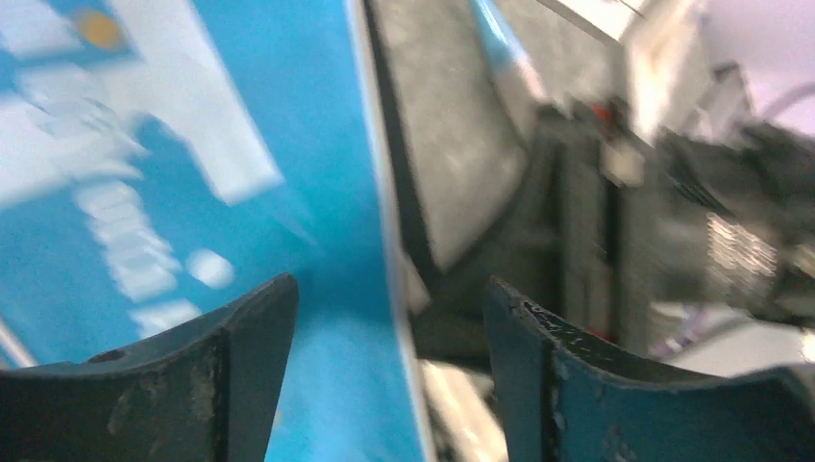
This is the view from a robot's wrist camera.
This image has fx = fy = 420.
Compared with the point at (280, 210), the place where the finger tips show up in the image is lower.
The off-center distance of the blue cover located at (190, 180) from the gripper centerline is 3.2 inches left.
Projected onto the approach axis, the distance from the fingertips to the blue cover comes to 1.5 inches.
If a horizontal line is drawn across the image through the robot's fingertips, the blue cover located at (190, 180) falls above it.
